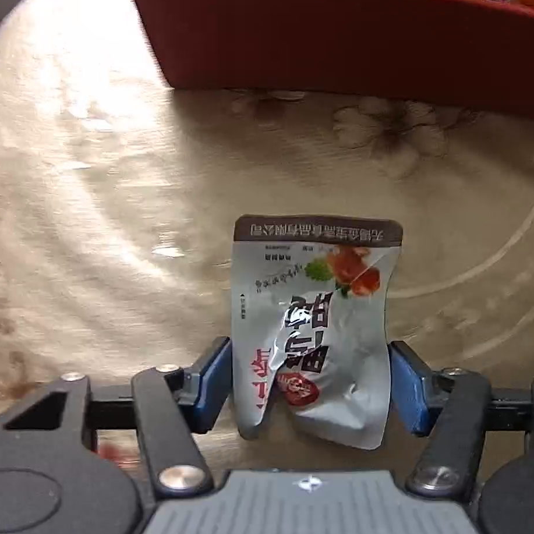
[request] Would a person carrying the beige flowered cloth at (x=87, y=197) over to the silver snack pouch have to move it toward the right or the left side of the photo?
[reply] Right
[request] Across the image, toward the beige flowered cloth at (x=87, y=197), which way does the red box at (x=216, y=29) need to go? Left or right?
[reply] Left
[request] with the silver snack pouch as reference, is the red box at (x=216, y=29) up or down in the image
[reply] Up
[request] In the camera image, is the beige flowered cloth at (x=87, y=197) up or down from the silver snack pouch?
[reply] Up
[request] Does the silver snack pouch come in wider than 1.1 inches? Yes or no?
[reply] Yes
